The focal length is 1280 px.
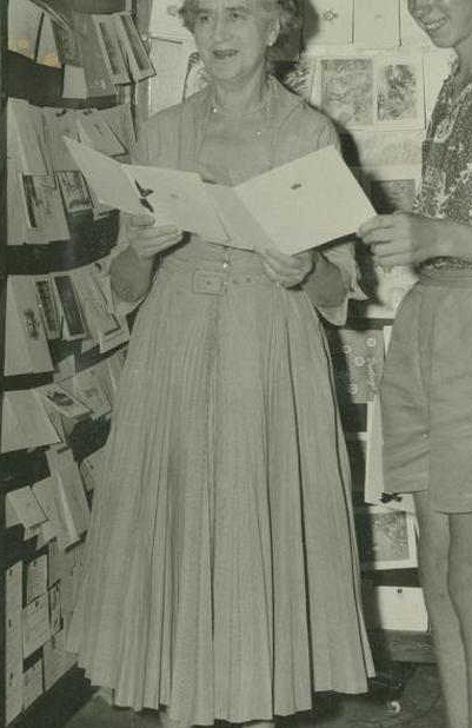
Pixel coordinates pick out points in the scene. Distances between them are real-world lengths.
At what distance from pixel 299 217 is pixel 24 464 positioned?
851 millimetres

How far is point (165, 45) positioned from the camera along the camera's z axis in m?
3.02

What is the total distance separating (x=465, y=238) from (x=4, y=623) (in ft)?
3.77

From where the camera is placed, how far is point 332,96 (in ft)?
9.86

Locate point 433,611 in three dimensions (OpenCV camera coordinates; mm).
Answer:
(359, 450, 2359)

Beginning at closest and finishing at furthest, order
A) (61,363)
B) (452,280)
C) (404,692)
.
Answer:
1. (452,280)
2. (61,363)
3. (404,692)

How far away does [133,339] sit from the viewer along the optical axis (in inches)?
96.2

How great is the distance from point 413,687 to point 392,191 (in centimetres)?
126

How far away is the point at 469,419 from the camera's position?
2135mm

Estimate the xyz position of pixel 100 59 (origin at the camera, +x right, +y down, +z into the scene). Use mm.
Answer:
(-305, -685, 2860)

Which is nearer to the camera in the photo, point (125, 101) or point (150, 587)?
point (150, 587)

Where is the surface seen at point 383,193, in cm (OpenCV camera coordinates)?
(35, -40, 304)

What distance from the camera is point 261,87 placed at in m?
2.39

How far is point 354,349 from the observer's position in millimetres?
3108

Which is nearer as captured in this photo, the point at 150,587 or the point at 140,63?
the point at 150,587

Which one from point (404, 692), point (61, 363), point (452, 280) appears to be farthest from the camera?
point (404, 692)

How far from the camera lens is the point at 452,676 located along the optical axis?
2.37 metres

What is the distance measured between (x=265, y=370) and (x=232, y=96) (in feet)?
1.68

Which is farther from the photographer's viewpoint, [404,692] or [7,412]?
[404,692]

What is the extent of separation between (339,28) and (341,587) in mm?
1313

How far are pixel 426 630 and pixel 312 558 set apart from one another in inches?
33.4

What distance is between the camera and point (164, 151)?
2417mm

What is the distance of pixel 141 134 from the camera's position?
8.11 feet
